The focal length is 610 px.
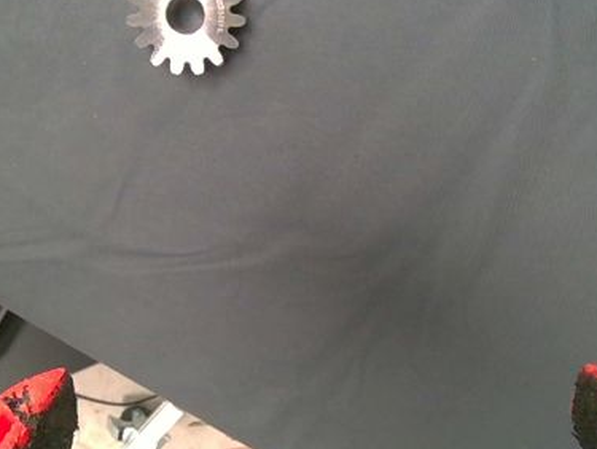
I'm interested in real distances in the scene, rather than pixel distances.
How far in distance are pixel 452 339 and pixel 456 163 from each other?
10.6cm

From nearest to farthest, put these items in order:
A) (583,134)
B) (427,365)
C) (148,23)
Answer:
(148,23) → (583,134) → (427,365)

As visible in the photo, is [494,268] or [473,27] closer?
[473,27]

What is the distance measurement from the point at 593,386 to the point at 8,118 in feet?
0.93

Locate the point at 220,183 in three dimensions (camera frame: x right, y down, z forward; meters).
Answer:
(-0.040, -0.021, 0.312)

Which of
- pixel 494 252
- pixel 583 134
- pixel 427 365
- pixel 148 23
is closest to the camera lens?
pixel 148 23

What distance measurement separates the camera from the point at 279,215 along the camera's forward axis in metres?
0.32

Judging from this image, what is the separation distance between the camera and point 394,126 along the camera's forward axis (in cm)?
30.4

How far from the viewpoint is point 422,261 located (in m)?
0.33

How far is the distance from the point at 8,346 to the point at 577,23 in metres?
0.92

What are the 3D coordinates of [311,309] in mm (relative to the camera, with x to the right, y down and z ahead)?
(7, 48, 344)

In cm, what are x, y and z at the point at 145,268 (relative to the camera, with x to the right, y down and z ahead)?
(-8.3, 2.4, 33.0)

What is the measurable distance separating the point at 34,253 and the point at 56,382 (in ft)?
0.85

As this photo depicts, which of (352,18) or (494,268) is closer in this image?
(352,18)

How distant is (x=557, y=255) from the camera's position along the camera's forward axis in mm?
334

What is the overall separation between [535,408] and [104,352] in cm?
26.0

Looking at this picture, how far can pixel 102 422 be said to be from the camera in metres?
1.35

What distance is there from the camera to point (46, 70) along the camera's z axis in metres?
0.28

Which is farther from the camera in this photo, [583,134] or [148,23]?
[583,134]

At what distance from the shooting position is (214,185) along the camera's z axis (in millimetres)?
312

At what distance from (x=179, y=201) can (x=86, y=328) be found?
97 mm

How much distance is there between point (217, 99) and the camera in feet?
0.96

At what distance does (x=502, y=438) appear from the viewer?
0.38 metres
